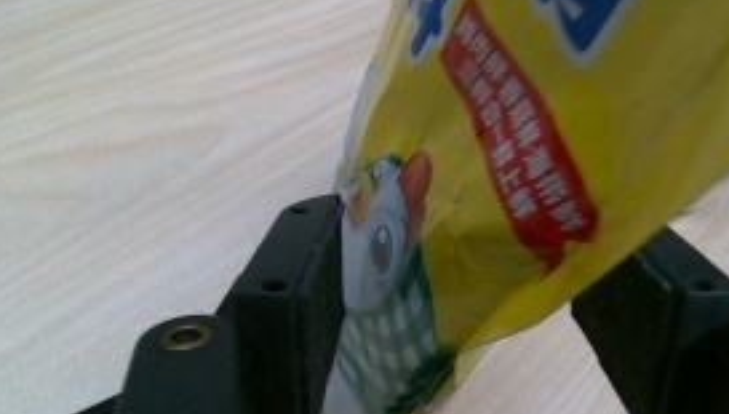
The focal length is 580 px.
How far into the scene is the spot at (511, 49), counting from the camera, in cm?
6.5 cm, roughly.
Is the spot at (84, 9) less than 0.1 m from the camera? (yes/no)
no
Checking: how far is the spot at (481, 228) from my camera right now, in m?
Roughly 0.068 m.
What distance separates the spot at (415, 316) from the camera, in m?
Maybe 0.085 m.
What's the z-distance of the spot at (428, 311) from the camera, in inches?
I'd estimate 3.2 in.
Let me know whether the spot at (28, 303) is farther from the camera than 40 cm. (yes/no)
no
